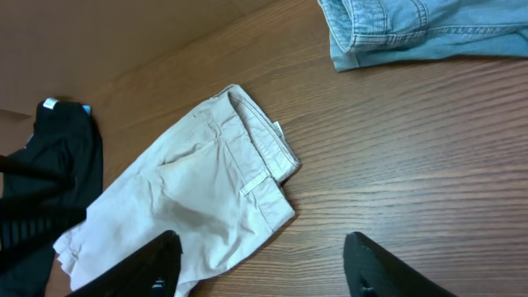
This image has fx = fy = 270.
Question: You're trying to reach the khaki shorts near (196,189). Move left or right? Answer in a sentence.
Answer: The khaki shorts lie to the gripper's left.

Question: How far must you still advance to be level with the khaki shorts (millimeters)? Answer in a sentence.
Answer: The fingertips would draw even with the khaki shorts after a forward move of 297 millimeters.

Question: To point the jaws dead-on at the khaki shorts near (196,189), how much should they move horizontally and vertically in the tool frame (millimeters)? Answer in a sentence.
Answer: Aligning the claw with the khaki shorts near (196,189) in the gripper's own frame takes 108 millimeters to the left and 173 millimeters down.

